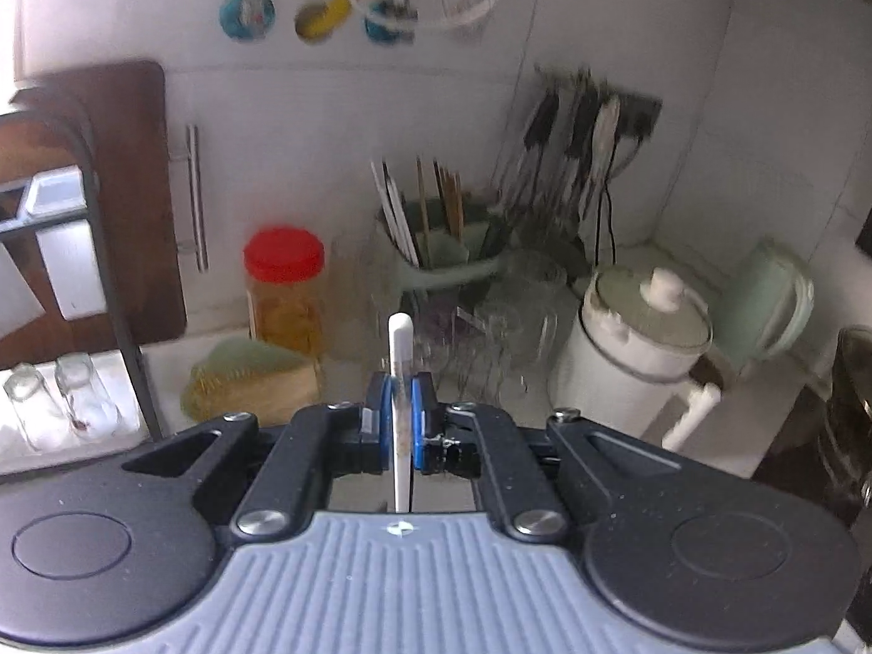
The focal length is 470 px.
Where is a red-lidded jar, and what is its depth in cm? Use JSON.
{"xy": [283, 258], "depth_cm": 49.9}
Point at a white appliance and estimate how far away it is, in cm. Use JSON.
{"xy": [641, 331], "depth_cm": 46.2}
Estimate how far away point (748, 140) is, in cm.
82.8
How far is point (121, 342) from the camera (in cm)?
34.9
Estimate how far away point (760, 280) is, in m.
0.633
